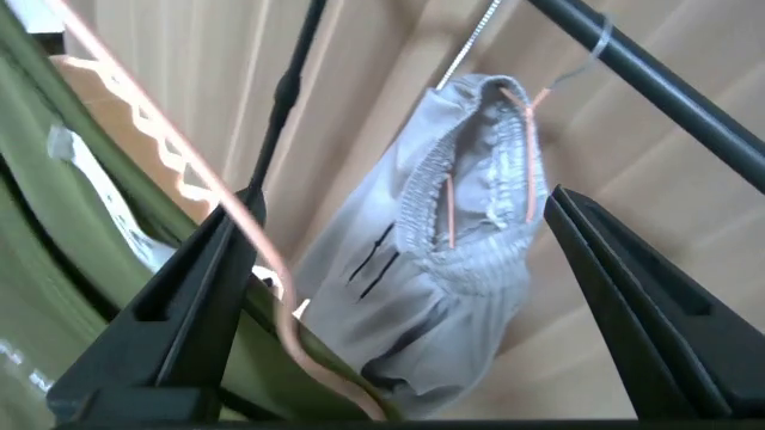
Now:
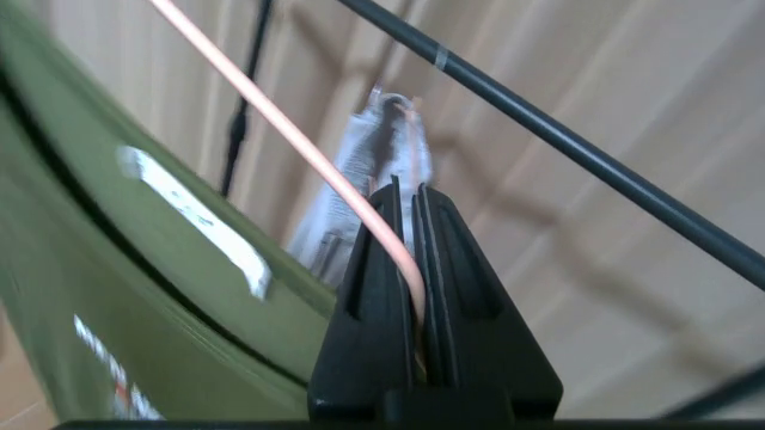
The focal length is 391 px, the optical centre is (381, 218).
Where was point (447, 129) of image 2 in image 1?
[550, 122]
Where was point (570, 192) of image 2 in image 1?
[700, 219]
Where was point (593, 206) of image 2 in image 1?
[729, 240]
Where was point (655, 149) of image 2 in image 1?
out of view
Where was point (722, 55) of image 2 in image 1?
out of view
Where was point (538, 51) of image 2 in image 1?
[711, 29]
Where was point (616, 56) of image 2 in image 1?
out of view
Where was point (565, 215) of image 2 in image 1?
[685, 245]
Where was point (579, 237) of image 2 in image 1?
[696, 272]
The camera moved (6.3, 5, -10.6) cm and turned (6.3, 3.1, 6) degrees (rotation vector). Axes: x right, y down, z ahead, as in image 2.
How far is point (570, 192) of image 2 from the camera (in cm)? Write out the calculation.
In image 1: (700, 219)
Lens distortion: small
Without the rotation = (700, 219) rotated by (-6.3, -3.1, -6) degrees = (667, 230)
Parallax in x = 667 - 570 = 97 px
Pixels from centre = 667 - 381 = 286 px
Depth = (focal length * move right - pixels from centre * move ahead) / parallax = (391 * 6.3 - 286 * (-10.6)) / 97 = (2463.3 - (-3031.6)) / 97 = 5494.9 / 97 = 56.6 cm
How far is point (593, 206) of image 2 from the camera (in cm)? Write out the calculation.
In image 1: (729, 240)
Lens distortion: small
Without the rotation = (729, 240) rotated by (-6.3, -3.1, -6) degrees = (698, 247)
Parallax in x = 698 - 593 = 105 px
Pixels from centre = 698 - 381 = 317 px
Depth = (focal length * move right - pixels from centre * move ahead) / parallax = (391 * 6.3 - 317 * (-10.6)) / 105 = (2463.3 - (-3360.2)) / 105 = 5823.5 / 105 = 55.5 cm
